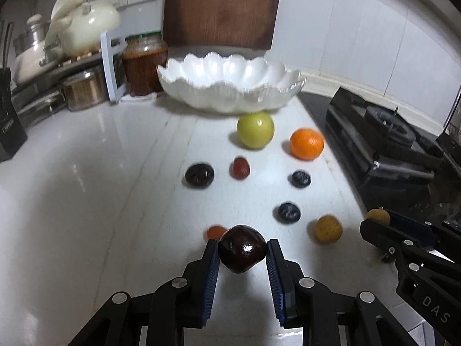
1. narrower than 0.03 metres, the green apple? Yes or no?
No
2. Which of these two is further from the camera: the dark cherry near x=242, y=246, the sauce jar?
The sauce jar
